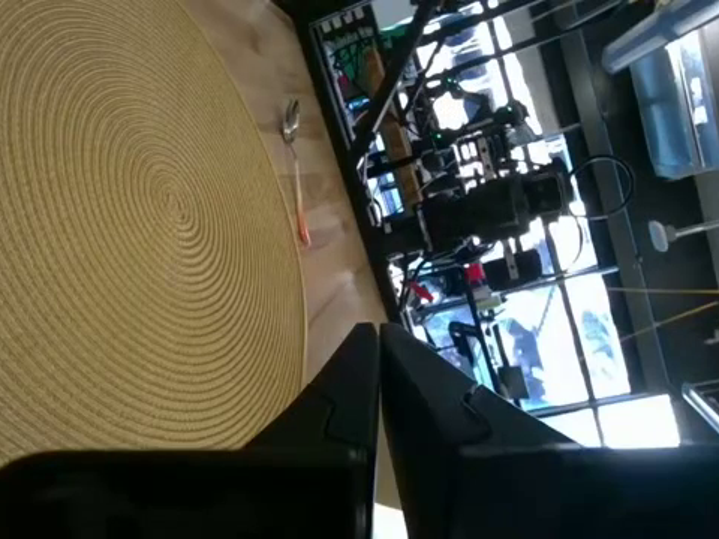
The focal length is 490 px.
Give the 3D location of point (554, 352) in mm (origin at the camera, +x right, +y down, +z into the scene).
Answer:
(1755, 749, 4463)

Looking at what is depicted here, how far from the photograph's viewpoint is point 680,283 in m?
4.18

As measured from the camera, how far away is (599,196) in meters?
4.22

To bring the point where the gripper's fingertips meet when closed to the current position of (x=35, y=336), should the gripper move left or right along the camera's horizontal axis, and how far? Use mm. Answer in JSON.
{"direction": "left", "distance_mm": 132}

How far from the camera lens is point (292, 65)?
63.4 cm

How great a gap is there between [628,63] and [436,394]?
4305 mm

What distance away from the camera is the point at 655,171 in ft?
13.33

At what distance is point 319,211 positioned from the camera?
0.58 meters

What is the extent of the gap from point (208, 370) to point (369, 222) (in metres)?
0.49

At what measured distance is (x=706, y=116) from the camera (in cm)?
350.6

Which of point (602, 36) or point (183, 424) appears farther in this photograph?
point (602, 36)

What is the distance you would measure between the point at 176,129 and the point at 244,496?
0.33 m

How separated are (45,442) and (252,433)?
148mm

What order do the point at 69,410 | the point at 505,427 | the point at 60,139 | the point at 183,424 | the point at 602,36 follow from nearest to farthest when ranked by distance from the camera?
the point at 505,427, the point at 69,410, the point at 60,139, the point at 183,424, the point at 602,36

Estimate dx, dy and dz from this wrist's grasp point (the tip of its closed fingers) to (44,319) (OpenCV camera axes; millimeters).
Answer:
(-132, 2, 79)

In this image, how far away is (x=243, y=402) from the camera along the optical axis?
31.0cm

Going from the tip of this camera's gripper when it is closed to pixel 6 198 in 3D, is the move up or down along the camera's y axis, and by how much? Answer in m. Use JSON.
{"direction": "up", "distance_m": 0.046}

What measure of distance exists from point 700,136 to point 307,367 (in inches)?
165.94

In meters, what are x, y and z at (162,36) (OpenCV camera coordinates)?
(-0.140, -0.165, 0.338)

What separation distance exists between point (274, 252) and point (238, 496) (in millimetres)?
393

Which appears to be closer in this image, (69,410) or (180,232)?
(69,410)

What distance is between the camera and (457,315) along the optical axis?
4.55m

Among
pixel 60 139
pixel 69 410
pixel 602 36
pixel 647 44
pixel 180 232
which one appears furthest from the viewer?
pixel 602 36

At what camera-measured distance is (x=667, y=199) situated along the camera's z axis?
412.2 centimetres

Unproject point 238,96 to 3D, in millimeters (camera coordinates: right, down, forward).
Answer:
(-110, -157, 439)

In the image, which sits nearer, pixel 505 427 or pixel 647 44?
pixel 505 427

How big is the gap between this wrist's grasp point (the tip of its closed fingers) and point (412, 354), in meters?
0.02
